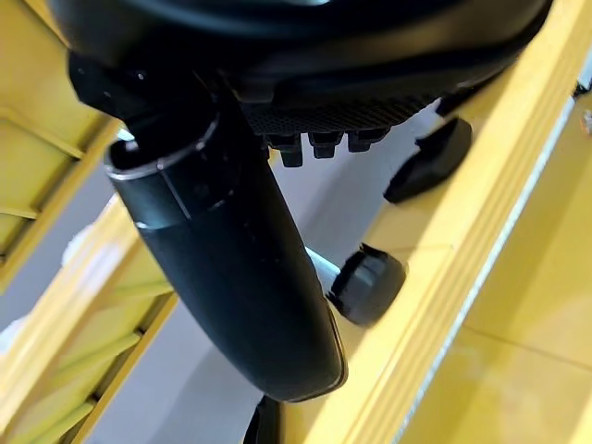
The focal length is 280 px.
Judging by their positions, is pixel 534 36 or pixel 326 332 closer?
pixel 534 36

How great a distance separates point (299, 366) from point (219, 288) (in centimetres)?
3.9

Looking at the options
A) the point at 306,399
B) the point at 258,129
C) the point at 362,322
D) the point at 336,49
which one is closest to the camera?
the point at 336,49

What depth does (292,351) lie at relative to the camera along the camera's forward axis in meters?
0.08

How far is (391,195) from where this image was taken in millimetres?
681

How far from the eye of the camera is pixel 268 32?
0.145 ft

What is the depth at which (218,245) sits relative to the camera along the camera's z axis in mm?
61

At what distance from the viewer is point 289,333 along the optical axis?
0.255ft

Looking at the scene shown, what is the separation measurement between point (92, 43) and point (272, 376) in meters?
0.09

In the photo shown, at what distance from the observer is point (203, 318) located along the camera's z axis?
0.07 meters

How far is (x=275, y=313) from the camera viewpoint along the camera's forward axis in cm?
7.3

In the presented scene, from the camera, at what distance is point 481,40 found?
0.05 metres

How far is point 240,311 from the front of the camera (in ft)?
0.23

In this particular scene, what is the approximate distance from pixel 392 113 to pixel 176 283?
6.4 cm

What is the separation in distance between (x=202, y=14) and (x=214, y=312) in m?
0.06

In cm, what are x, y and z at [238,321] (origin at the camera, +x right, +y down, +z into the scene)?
(-1.5, 2.4, 7.2)

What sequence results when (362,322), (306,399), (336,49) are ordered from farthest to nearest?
(362,322) > (306,399) > (336,49)

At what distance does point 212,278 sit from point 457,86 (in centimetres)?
6.4

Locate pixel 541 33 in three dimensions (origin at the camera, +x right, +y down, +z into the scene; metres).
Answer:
(0.453, -0.357, 0.501)

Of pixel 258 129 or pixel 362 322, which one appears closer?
pixel 258 129

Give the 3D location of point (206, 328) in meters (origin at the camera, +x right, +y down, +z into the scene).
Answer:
(-0.024, 0.027, 0.075)

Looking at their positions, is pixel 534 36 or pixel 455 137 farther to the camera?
pixel 455 137

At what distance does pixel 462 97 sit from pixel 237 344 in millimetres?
822
